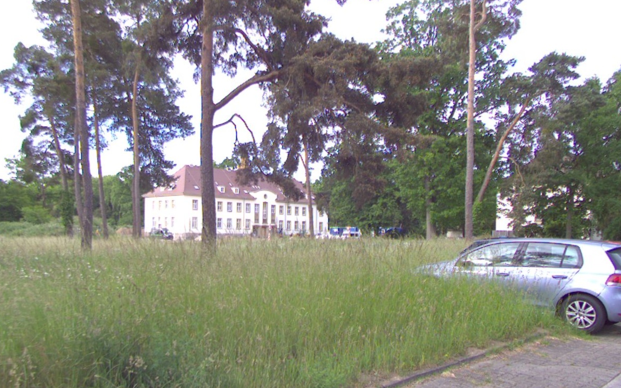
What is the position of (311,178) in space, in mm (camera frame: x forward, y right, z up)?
(68648, -31, 1858)

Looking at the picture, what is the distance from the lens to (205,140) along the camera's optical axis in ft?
50.6

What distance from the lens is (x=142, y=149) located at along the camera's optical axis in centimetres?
4781

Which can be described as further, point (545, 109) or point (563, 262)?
point (545, 109)

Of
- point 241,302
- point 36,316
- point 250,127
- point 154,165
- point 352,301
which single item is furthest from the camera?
point 154,165

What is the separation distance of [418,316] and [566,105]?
53.3 m

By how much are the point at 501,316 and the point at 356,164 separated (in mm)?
7075

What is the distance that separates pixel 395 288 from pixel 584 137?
69711 millimetres

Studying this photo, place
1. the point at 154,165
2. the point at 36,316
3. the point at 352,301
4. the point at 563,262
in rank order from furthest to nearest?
the point at 154,165, the point at 563,262, the point at 352,301, the point at 36,316

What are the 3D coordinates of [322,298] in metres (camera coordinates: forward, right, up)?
(5.64, 0.12, -1.08)

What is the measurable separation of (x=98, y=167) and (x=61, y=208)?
20.5ft

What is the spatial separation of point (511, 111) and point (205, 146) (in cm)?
4876

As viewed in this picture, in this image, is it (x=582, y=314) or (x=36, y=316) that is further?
(x=582, y=314)

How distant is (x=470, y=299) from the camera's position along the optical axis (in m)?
7.26

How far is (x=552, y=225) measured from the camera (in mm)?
75292

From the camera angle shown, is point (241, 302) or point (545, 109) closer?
point (241, 302)

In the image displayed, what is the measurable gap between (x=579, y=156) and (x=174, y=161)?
47.2m

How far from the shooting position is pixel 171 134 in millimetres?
53748

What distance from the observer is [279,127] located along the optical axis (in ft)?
36.7

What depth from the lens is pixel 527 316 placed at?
774 centimetres

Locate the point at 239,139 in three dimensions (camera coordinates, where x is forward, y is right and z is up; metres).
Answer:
(15.85, -2.17, 1.57)

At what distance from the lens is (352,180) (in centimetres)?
1450

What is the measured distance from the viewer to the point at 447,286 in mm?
6776
